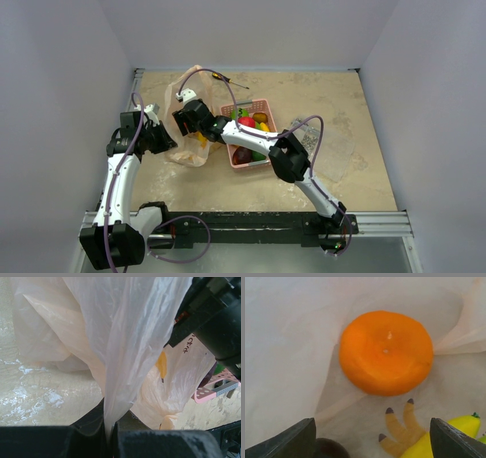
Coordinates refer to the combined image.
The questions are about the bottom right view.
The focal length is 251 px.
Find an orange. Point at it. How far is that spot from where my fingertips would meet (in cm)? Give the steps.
Where the fingertips would meet: pixel (372, 426), depth ≈ 14.8 cm
Orange: pixel (386, 361), depth ≈ 24.7 cm
Ahead = object depth − fingertip depth = 24.7 − 14.8 = 9.9 cm
Right of the fingertips ≈ 1.3 cm
Down from the fingertips ≈ -4.7 cm
Straight-line distance = √(ahead² + right² + down²) = √(9.9² + 1.3² + (-4.7)²) = 11.0 cm
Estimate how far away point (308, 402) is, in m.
0.26
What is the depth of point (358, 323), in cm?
25.5
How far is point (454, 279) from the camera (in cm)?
27.8
